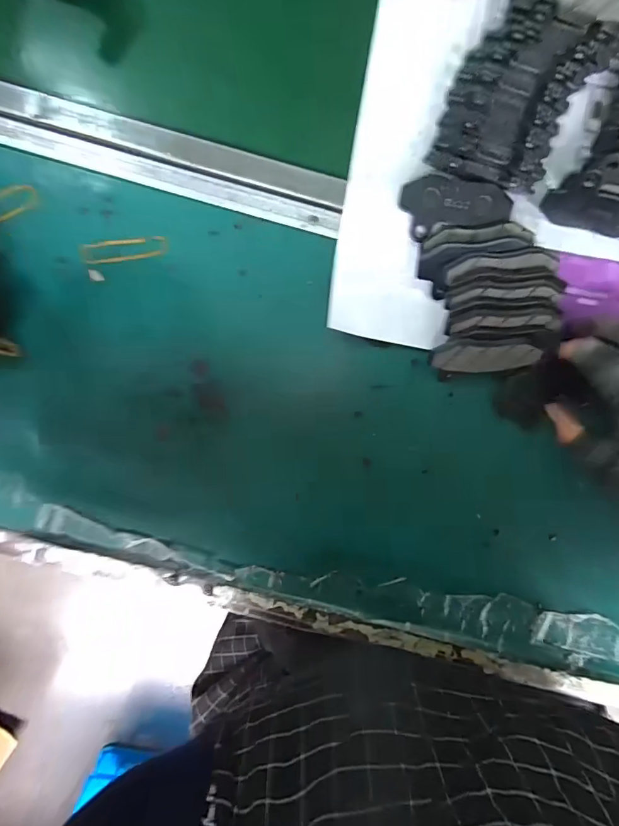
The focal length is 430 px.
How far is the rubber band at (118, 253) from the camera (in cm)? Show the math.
Edge pixels: (81, 256), (167, 243)
Actual size ≈ 6.0 cm
Size in the image = √((167 − 81)² + (256 − 243)²) = 87 px
Depth = focal length × actual size ÷ size in the image = 430 × 6.0 ÷ 87 = 29.7 cm
